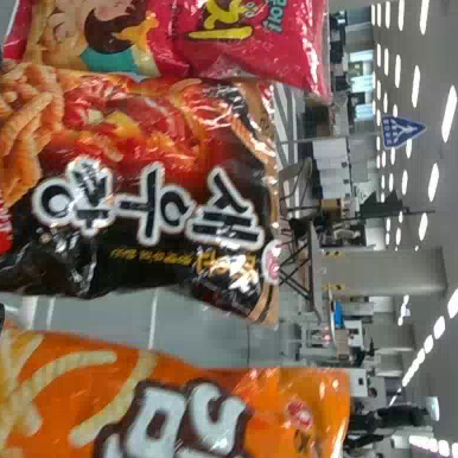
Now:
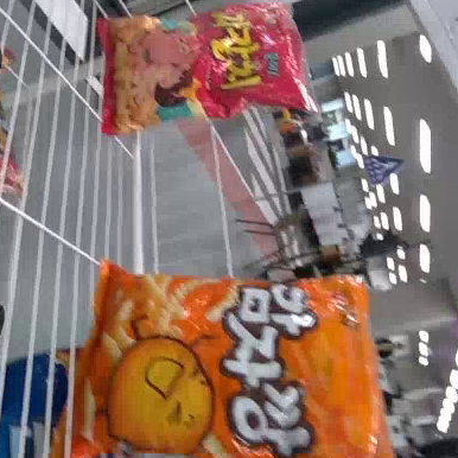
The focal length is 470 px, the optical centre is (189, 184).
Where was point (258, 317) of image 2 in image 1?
[154, 451]
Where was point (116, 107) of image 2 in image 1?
[27, 39]
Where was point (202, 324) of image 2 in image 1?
[58, 454]
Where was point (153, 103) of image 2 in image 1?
[81, 43]
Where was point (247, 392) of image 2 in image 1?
out of view
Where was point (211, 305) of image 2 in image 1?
[84, 413]
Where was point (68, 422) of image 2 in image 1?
out of view
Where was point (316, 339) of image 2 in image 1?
out of view
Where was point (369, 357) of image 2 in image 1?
out of view
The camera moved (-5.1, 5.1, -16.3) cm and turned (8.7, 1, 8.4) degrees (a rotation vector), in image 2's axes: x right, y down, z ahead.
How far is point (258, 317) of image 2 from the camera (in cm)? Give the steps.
In image 1: (154, 451)
Lens distortion: small
Without the rotation = (154, 451) rotated by (-8.7, -1, -8.4) degrees = (191, 558)
Parallax in y = 558 - 317 = 241 px
Pixels from centre = 558 - 184 = 374 px
Depth = (focal length * move down - pixels from centre * move ahead) / parallax = (470 * 5.1 - 374 * (-16.3)) / 241 = (2397 - (-6096.2)) / 241 = 8493.2 / 241 = 35.2 cm
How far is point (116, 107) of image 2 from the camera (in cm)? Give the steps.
In image 1: (27, 39)
Lens distortion: small
Without the rotation = (27, 39) rotated by (-8.7, -1, -8.4) degrees = (9, 138)
Parallax in x = 9 - 116 = -107 px
Pixels from centre = 9 - 189 = -180 px
Depth = (focal length * move right - pixels from centre * move ahead) / parallax = (470 * (-5.1) - (-180) * (-16.3)) / (-107) = (-2397 - 2934) / (-107) = -5331 / (-107) = 49.8 cm
